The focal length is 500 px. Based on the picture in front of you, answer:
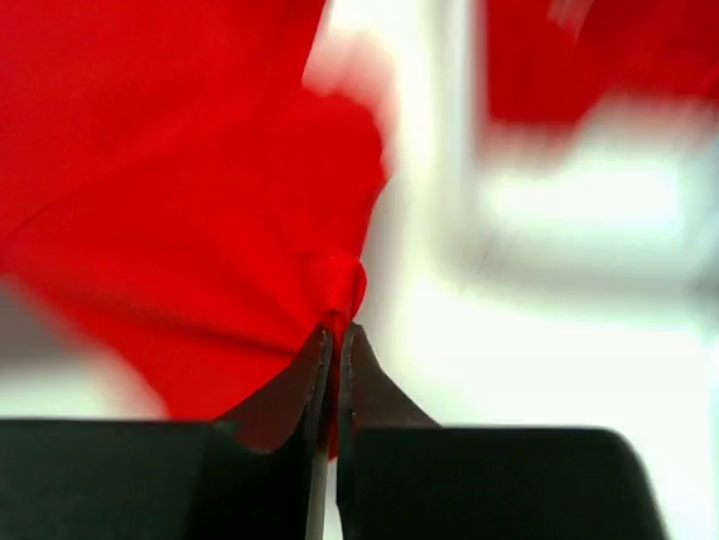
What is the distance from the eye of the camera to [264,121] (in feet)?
1.047

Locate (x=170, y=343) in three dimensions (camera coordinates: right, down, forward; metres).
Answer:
(-0.097, 0.038, 0.253)

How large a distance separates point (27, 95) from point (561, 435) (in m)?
0.381

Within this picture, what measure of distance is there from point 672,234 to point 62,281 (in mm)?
415

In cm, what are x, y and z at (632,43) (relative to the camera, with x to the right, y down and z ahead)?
(19.9, -16.5, 35.8)

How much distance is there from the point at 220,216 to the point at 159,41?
0.482ft

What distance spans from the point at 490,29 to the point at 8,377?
446mm

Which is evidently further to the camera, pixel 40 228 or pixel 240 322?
pixel 40 228

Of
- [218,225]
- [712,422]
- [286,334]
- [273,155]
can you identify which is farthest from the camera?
[712,422]

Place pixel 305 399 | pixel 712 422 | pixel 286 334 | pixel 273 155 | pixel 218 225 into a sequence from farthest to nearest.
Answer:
pixel 712 422, pixel 273 155, pixel 218 225, pixel 286 334, pixel 305 399

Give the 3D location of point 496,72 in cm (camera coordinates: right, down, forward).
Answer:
(10.0, -14.4, 36.3)

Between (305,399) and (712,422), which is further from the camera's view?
(712,422)

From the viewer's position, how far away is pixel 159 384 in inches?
9.86

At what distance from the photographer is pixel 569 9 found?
345mm

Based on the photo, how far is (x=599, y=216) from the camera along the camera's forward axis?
378mm

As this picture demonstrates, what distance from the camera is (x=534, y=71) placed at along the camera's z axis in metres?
0.359

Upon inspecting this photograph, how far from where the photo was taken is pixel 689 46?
364 mm

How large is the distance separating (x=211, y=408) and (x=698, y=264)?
1.175 ft

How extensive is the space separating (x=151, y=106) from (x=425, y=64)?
227mm

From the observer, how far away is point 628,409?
0.345 meters

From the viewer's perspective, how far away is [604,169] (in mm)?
387

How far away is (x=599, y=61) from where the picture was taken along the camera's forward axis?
357 mm

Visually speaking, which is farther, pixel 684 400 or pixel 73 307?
pixel 684 400
